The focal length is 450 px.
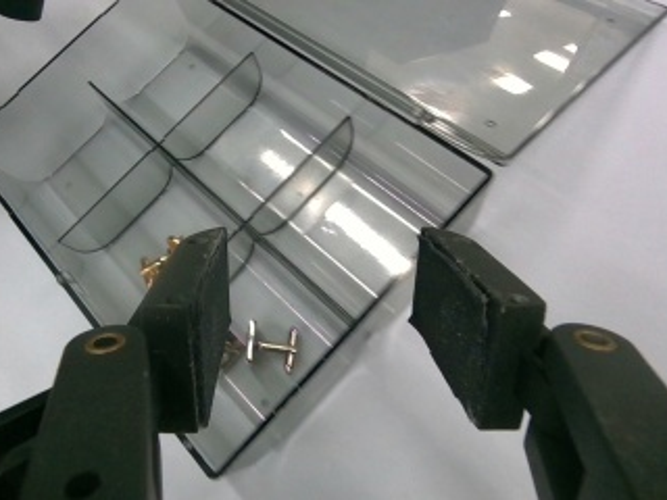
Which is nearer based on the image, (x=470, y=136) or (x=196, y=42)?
(x=470, y=136)

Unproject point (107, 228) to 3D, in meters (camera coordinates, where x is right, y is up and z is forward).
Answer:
(-0.108, 0.010, 0.208)

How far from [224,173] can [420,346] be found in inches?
4.55

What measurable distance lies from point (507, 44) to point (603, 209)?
0.09m

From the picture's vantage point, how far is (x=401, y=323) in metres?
0.17

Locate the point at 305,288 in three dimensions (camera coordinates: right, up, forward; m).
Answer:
(-0.012, -0.016, 0.184)

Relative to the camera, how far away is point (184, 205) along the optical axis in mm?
206

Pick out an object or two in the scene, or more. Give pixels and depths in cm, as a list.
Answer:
- silver cufflink (274, 346): 17.6 cm

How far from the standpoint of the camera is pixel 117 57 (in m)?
0.21

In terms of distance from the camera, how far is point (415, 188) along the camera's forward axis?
0.628ft

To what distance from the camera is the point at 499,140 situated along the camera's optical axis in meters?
0.19

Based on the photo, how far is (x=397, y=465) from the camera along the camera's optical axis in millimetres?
159

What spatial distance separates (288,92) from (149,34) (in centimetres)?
7.8

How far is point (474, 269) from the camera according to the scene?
7.9cm

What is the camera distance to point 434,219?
185mm

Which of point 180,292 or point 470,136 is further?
point 470,136

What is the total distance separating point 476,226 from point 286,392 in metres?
0.10
